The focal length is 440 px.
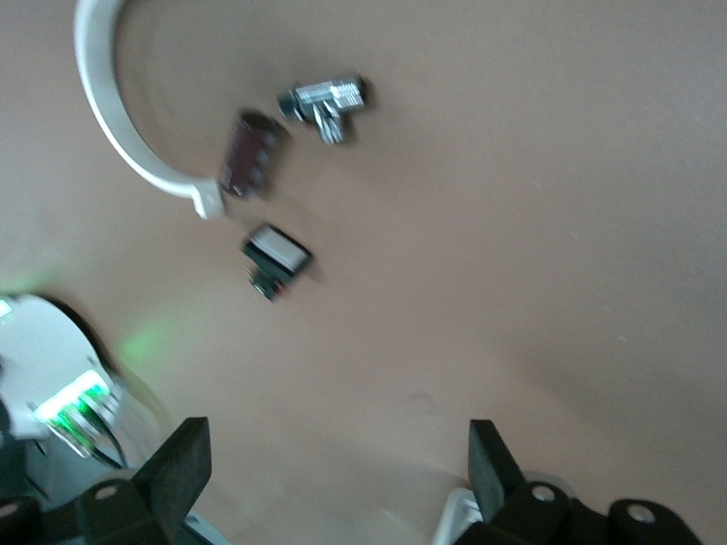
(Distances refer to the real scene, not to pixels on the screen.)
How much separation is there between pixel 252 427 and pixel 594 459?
36.4 centimetres

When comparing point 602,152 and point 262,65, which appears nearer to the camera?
point 602,152

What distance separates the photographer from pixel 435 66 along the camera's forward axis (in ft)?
0.886

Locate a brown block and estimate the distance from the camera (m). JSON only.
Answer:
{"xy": [251, 153], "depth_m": 0.322}

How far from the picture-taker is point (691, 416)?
0.315 m

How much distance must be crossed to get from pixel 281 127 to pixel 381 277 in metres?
0.138

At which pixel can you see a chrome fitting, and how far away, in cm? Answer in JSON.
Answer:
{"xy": [324, 101], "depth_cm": 28.4}

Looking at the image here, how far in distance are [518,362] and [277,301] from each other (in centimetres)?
21.8

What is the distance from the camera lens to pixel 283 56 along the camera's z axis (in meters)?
0.302

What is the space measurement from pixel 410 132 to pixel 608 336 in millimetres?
199

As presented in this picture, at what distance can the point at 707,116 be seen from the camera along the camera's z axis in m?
0.233

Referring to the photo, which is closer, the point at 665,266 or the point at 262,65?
the point at 665,266

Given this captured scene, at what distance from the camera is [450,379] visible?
380 millimetres

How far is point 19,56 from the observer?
39.0 centimetres

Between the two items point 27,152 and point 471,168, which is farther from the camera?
point 27,152

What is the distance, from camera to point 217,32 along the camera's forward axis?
312 millimetres

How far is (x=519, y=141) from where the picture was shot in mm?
272

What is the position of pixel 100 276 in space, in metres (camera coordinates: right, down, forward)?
(-0.303, -0.001, 0.496)

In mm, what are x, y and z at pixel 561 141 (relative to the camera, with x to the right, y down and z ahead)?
(117, -82, 264)
